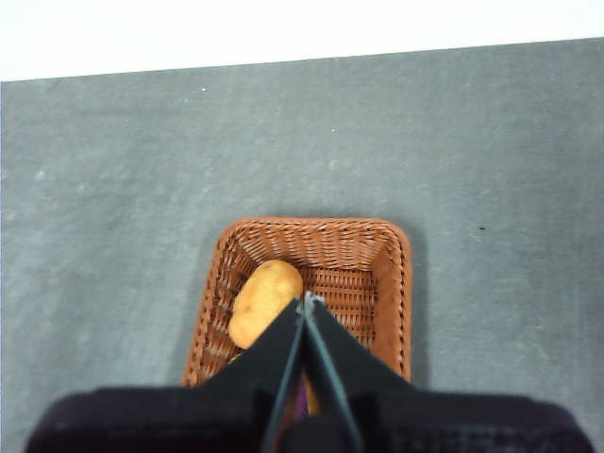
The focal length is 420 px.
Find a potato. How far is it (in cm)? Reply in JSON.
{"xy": [271, 287], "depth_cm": 39.3}
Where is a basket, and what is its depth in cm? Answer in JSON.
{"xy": [353, 261], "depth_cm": 44.3}
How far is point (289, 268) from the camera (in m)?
0.409
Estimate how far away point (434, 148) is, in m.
0.520
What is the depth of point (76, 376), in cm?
45.2
